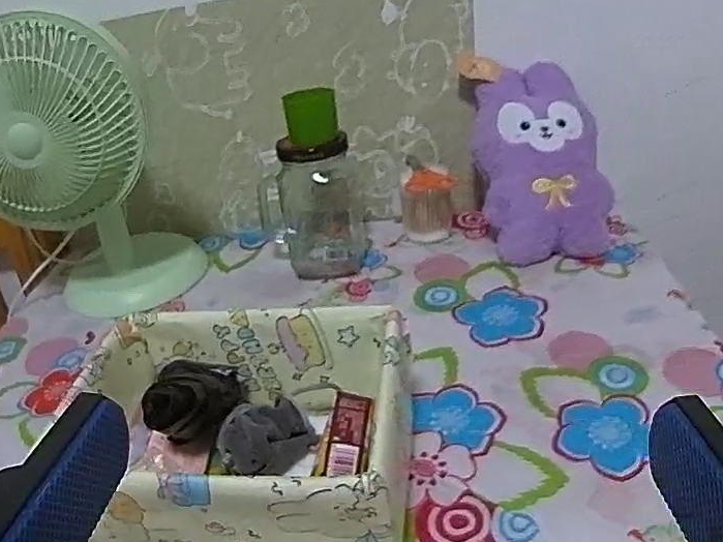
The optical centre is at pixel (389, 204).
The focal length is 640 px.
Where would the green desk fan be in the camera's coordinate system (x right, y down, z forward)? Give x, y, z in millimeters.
(-295, -104, 477)
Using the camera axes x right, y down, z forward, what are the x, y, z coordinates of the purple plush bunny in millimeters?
(159, -20, 611)
